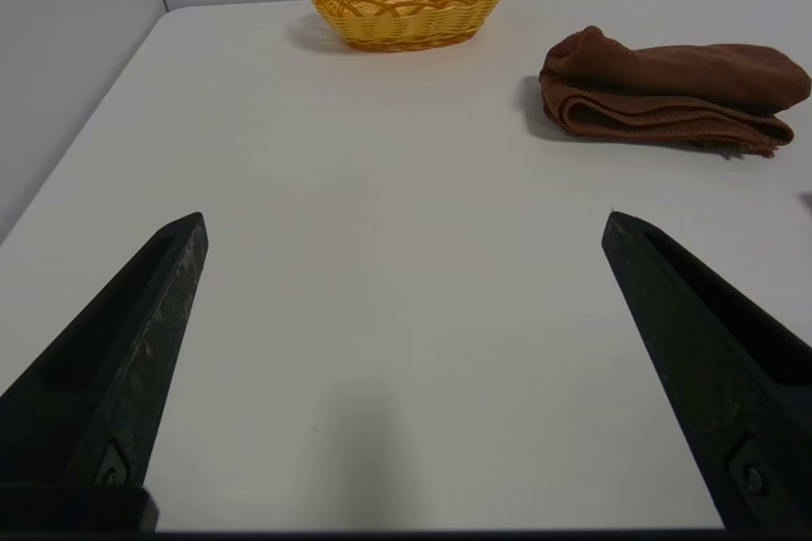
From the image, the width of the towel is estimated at 6.6cm.
